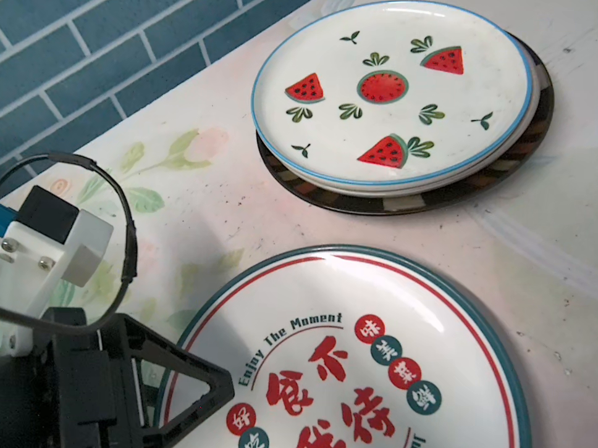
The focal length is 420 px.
Along the camera's viewing axis, point [332, 268] is 28.5 cm out.
The lettered plate at pixel [345, 431] lies at roughly 23.0 cm from the camera.
Point [344, 372] lies at roughly 25.0 cm from the camera.
Comparing point [295, 123] and point [341, 353], the more distant object is point [295, 123].
The picture puts point [456, 197] at a depth of 29.0 cm.
The distance from the camera to point [437, 244] is 30.2 cm.
The camera sees point [212, 345] at a depth of 26.8 cm.
Taking depth into account, the lettered plate at pixel [345, 431] and point [295, 123] are 22.5 cm apart.
